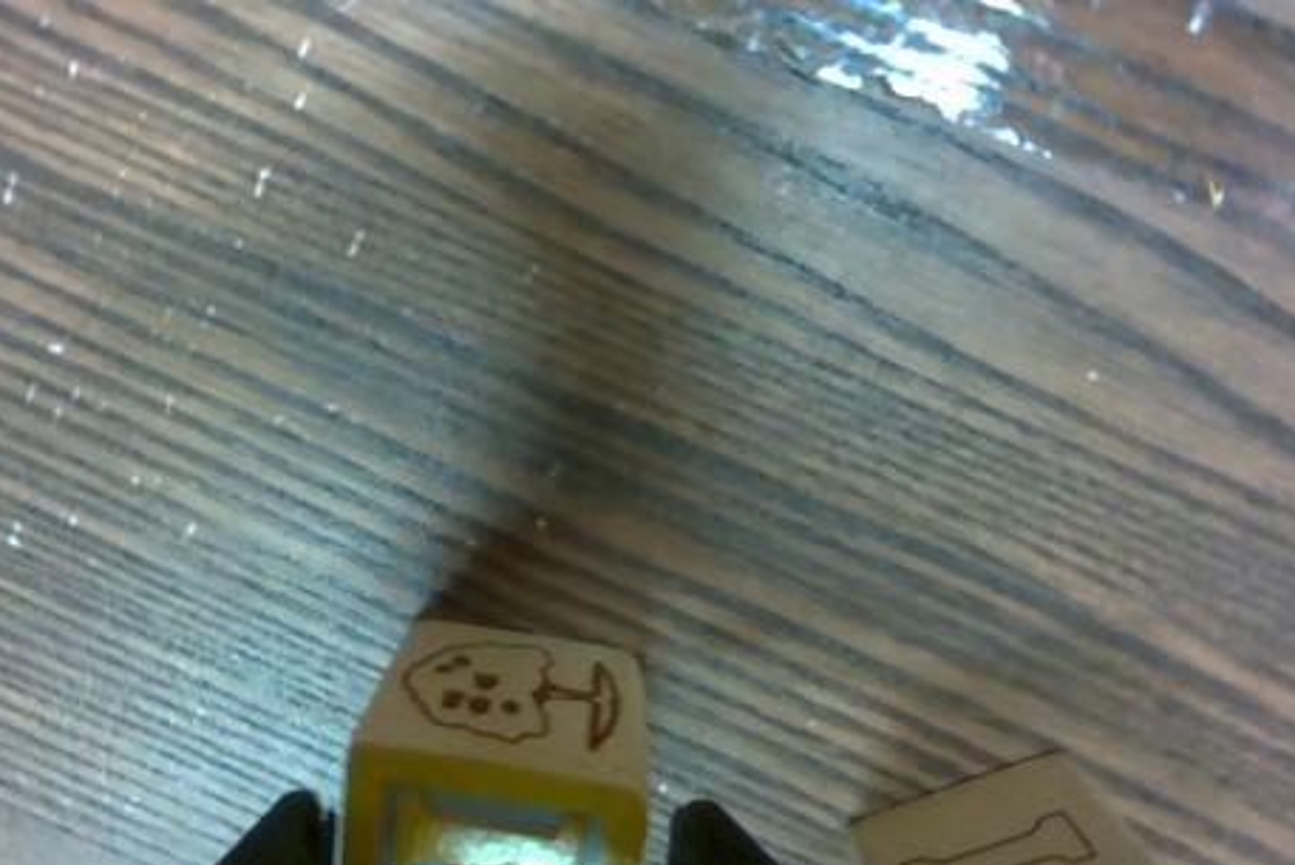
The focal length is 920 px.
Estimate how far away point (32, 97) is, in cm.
10.6
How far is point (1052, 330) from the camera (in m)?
0.103
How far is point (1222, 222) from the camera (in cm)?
9.8
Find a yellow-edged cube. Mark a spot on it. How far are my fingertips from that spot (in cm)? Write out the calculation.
Where the fingertips would meet: pixel (522, 844), depth: about 9.5 cm
Yellow-edged cube: pixel (497, 750), depth: about 9.0 cm
Ahead = object depth - fingertip depth = 9.0 - 9.5 = -0.5 cm
Right of the fingertips: about -0.2 cm
Down from the fingertips: about -1.1 cm
Straight-line distance = sqrt(ahead^2 + right^2 + down^2) = sqrt((-0.5)^2 + (-0.2)^2 + (-1.1)^2) = 1.2 cm
